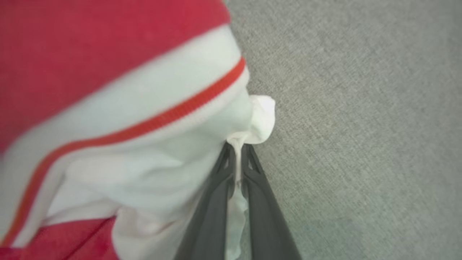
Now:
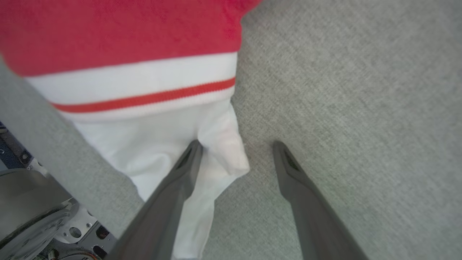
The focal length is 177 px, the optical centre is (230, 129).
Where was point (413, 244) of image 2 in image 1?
out of view
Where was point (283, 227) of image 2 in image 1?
out of view
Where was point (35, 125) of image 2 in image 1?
out of view
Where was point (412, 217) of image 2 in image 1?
out of view
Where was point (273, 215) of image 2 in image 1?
out of view
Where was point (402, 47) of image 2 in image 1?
out of view
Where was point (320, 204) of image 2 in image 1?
on the gripper
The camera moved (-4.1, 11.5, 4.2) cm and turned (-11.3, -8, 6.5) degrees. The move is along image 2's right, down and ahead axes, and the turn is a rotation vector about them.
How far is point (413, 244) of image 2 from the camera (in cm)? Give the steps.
In image 1: out of view, so can't triangulate
Depth ≈ 9.1 cm
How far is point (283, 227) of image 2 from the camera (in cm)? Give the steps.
In image 1: out of view, so can't triangulate
Depth ≈ 9.9 cm
